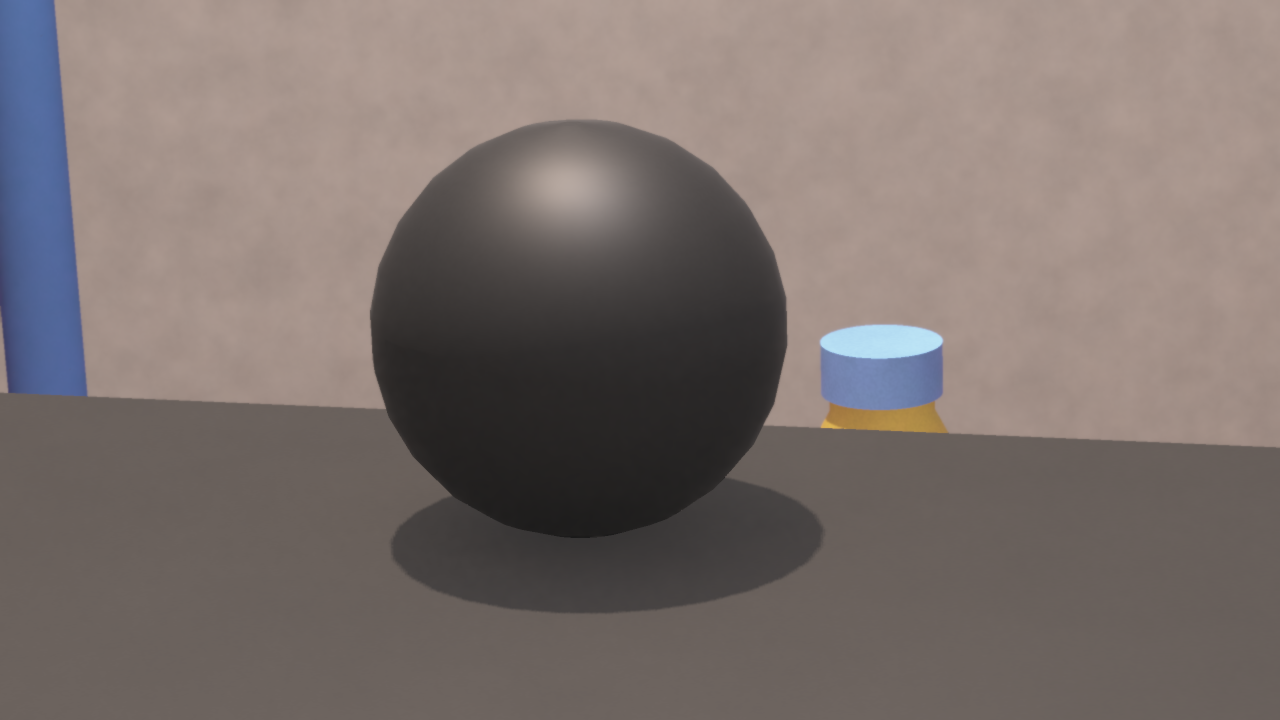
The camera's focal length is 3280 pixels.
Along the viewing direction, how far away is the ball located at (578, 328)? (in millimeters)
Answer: 491
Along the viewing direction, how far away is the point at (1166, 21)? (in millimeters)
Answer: 3246
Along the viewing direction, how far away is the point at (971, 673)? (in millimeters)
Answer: 466
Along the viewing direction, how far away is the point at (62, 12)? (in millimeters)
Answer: 3286
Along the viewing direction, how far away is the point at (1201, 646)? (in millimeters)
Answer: 473
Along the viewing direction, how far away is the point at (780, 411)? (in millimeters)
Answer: 3373
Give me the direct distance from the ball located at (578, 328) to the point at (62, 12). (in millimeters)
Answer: 2873
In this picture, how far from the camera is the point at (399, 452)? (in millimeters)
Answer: 575
